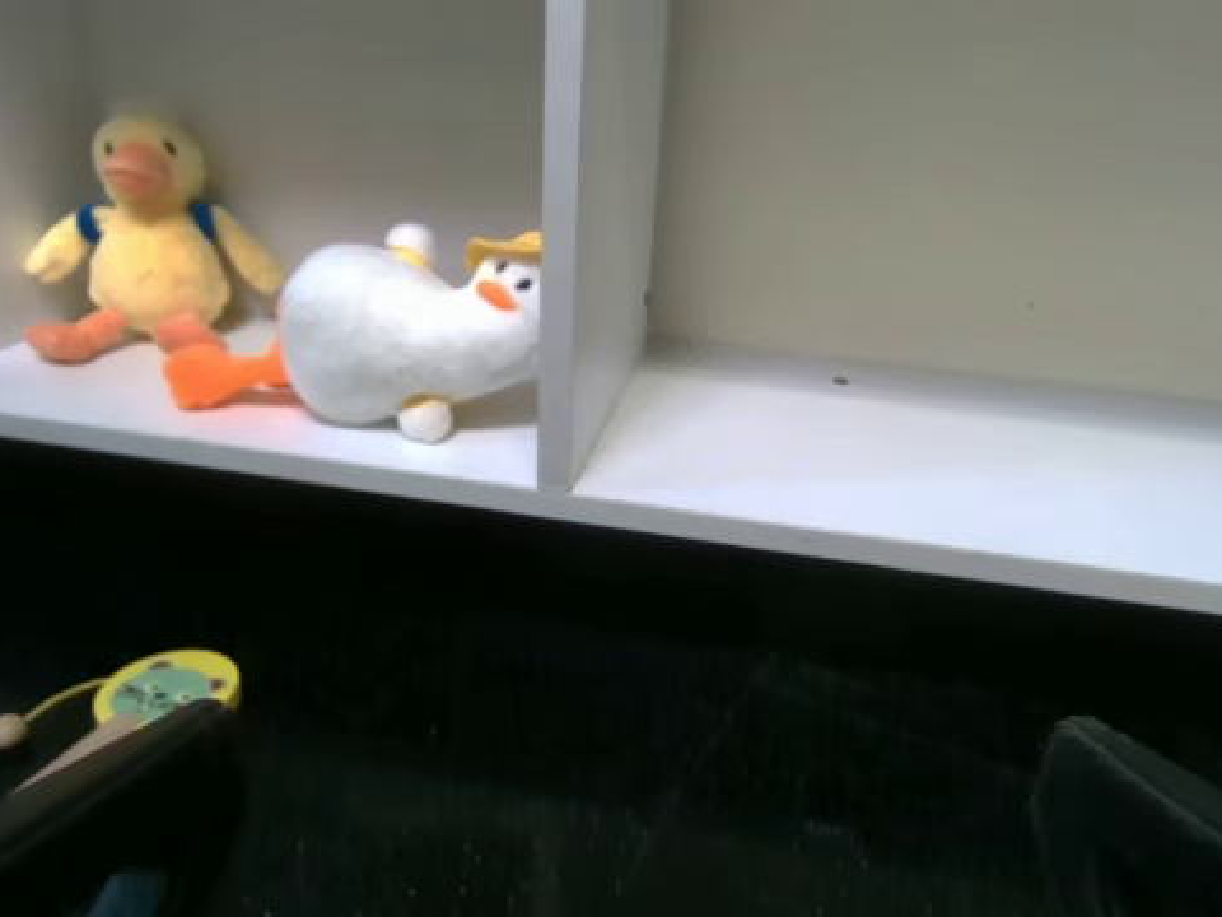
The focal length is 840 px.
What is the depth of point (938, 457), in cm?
37.7
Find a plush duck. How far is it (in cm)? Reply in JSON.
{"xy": [151, 238], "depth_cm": 41.7}
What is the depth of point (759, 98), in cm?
42.5
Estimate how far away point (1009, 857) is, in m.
0.29
